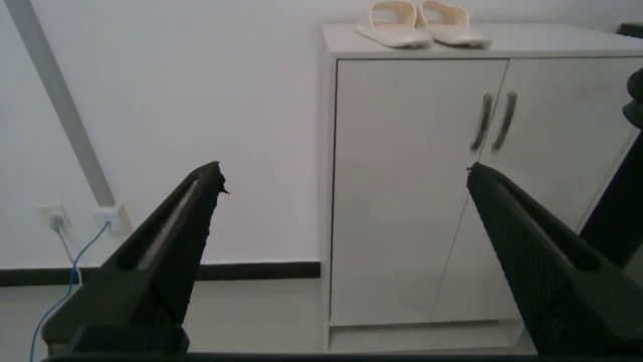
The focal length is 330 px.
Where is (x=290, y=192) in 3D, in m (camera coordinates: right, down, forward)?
(-0.070, 0.019, 0.800)

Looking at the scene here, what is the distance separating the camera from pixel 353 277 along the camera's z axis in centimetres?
63.0

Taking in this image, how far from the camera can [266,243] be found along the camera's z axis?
2.898 ft

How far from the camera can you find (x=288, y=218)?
2.769ft

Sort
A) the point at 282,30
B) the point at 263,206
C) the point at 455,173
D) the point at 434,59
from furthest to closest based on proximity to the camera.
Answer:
the point at 263,206 > the point at 282,30 > the point at 455,173 > the point at 434,59

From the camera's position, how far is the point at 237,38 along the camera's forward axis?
61.7 centimetres

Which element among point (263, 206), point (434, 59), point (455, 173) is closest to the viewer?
point (434, 59)

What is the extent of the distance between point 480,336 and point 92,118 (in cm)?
104.2

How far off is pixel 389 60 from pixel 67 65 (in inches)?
24.06

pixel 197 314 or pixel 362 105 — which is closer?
pixel 362 105

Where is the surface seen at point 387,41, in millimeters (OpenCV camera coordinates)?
(86, -181, 415)

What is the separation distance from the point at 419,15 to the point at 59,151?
76.8 cm

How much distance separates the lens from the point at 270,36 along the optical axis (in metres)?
0.619

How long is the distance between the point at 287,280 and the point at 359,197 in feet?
1.694

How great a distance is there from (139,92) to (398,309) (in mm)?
702

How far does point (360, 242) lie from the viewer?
0.576m

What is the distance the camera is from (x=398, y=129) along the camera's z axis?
457mm

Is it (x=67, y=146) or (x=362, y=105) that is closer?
(x=362, y=105)

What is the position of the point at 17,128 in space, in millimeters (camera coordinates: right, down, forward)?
(-628, -117, 677)

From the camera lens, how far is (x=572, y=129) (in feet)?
1.565

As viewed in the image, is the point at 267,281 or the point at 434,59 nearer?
the point at 434,59

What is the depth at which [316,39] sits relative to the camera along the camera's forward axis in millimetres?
623

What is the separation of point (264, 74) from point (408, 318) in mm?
608
